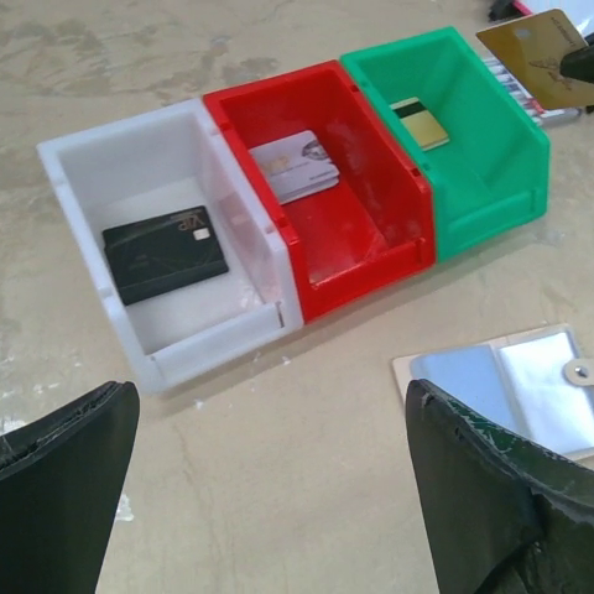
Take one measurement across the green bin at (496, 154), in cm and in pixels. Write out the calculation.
Real size ≈ 18.6 cm
Edge pixels: (413, 36), (507, 229)
Apparent size = sqrt((507 - 413)^2 + (229 - 36)^2) = 215 px
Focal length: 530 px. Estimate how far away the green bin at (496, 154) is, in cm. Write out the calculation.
Depth = focal length * real size / apparent size = 530 * 18.6 / 215 = 45.9 cm
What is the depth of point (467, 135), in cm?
49.0
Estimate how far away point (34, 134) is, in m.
0.452
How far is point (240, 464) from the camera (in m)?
0.366
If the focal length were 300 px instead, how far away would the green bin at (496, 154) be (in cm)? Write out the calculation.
Depth = focal length * real size / apparent size = 300 * 18.6 / 215 = 26.0 cm
